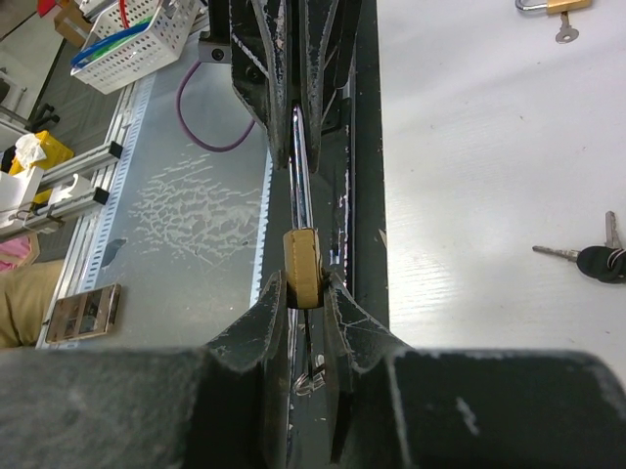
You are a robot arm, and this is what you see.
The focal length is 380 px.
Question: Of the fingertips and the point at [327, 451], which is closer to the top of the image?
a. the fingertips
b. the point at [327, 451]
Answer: a

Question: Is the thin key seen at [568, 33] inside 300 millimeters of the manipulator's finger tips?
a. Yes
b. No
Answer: b

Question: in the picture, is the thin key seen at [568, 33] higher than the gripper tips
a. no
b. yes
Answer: b

